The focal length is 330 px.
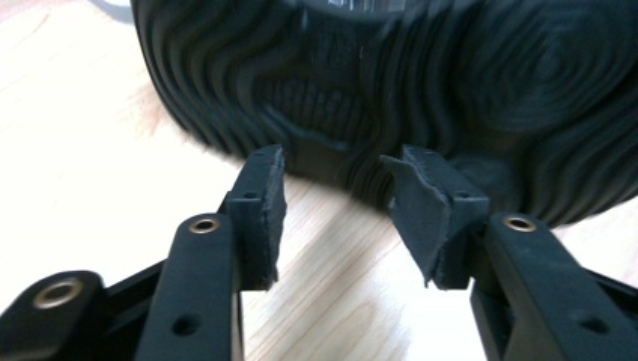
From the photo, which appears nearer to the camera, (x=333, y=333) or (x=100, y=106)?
(x=333, y=333)

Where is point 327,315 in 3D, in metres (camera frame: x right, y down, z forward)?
(0.003, 0.048, 0.116)

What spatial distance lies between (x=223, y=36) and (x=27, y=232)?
0.353ft

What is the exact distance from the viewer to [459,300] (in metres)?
0.12

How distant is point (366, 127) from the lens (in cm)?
10.6

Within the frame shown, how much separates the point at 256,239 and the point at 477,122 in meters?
0.07

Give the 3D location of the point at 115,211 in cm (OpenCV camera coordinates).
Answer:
(-8.2, 1.3, 13.1)

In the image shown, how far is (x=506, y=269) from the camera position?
6.0cm

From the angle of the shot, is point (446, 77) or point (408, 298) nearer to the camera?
point (446, 77)

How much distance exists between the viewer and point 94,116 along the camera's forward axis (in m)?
0.15

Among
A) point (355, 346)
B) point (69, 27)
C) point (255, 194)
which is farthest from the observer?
point (69, 27)

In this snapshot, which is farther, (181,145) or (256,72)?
(181,145)

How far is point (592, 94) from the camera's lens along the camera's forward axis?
8.0 cm

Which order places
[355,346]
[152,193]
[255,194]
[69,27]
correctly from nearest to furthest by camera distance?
[255,194], [355,346], [152,193], [69,27]

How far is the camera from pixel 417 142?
10.1 centimetres

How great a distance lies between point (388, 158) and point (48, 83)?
168mm

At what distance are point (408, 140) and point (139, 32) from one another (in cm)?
10.9

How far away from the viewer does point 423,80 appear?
0.09 metres

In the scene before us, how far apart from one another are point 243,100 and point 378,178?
5.8cm

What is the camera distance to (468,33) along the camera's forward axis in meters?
0.09

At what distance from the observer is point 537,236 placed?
0.07m

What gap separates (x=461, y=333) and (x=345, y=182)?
6.8 cm

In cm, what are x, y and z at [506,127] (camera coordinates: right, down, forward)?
(5.2, -1.5, 9.0)
